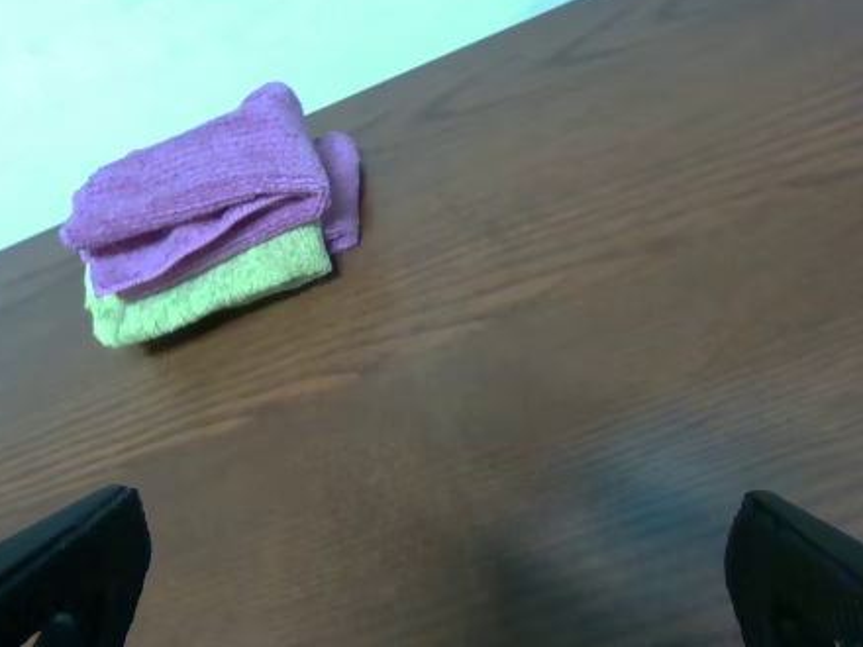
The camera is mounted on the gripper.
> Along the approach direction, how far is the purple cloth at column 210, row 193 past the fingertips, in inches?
The purple cloth at column 210, row 193 is 10.7in ahead.
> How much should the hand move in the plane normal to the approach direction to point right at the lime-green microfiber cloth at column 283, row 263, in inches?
In gripper coordinates, pointing the fingers straight at the lime-green microfiber cloth at column 283, row 263 calls for a shift of 3.4in to the left and 3.0in down.
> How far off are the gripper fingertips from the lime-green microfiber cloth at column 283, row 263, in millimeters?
299mm from the fingertips.
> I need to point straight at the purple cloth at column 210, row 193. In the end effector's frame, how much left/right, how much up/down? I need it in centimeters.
The in-plane displacement from the gripper axis to the purple cloth at column 210, row 193 amounts to 12.3cm to the left and 3.3cm down.
